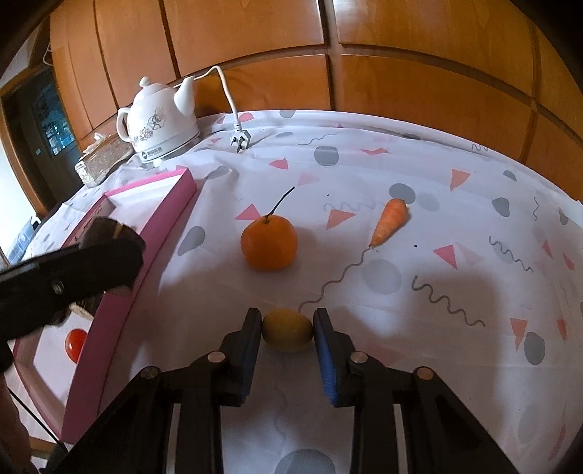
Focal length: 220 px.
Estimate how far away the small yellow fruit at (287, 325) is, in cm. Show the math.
Physical size ~ 2.3 cm
Edge pixels: (287, 308), (287, 352)
Size in pixels = 352 - 308 = 44 px
Depth = focal length * physical size / size in pixels = 220 * 2.3 / 44 = 11.5 cm
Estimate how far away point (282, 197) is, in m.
0.226
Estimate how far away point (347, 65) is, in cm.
27.2
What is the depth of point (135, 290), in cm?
15.5
